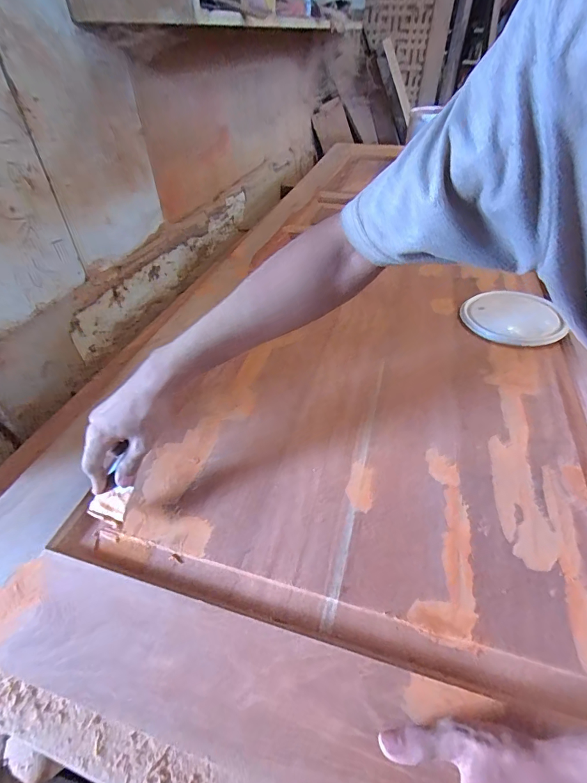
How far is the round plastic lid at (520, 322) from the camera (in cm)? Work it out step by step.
Edges: (459, 314), (567, 325)
Real size: about 20.0 cm
Apparent size = sqrt((567 - 459)^2 + (325 - 314)^2) = 109 px
Focal length: about 380 px
Distance from the camera = focal length * real size / apparent size = 380 * 20.0 / 109 = 69.7 cm
